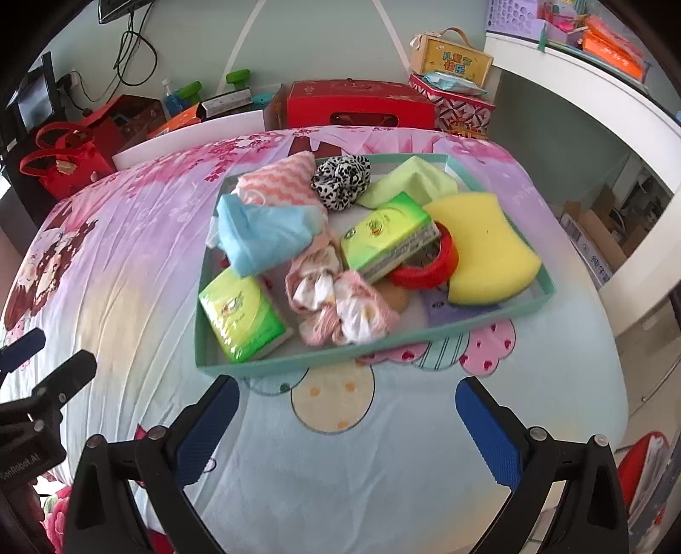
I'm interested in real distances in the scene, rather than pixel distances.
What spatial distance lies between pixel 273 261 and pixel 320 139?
322 mm

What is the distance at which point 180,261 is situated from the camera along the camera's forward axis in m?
0.229

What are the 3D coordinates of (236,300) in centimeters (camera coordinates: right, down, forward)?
(-7.2, 0.0, 16.4)

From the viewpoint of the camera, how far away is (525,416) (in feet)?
0.499

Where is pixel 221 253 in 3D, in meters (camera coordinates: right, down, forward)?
(-0.114, -0.044, 0.222)

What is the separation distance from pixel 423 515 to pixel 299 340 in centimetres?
15.1

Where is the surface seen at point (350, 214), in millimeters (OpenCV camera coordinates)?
(5, -88, 258)

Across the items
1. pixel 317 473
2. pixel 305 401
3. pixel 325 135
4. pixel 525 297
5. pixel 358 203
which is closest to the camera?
pixel 317 473

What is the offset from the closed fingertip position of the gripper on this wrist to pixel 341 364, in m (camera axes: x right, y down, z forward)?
(-0.003, 0.008, 0.049)

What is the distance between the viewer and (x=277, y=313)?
0.546 ft

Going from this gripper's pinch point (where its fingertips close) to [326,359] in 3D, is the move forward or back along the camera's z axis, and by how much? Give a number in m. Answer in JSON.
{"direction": "forward", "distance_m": 0.034}

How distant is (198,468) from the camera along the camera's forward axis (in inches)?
2.56

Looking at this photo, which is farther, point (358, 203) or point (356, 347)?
point (358, 203)

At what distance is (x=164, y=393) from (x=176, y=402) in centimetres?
1.5

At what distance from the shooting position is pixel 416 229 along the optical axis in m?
0.155

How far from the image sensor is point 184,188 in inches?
11.97

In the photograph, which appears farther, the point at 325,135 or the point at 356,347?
the point at 325,135

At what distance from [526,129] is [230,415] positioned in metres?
1.197

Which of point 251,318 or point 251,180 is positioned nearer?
point 251,318

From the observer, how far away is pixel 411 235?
0.158 meters

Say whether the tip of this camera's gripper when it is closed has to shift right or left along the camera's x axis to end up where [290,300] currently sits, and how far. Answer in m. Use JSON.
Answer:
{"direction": "left", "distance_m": 0.036}

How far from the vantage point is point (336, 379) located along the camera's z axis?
173mm

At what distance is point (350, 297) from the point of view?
0.154m

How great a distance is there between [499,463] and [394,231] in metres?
0.140

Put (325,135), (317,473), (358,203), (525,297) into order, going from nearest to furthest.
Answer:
(317,473)
(525,297)
(358,203)
(325,135)

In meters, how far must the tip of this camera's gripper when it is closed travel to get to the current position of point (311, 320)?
0.053

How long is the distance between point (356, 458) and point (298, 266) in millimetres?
128
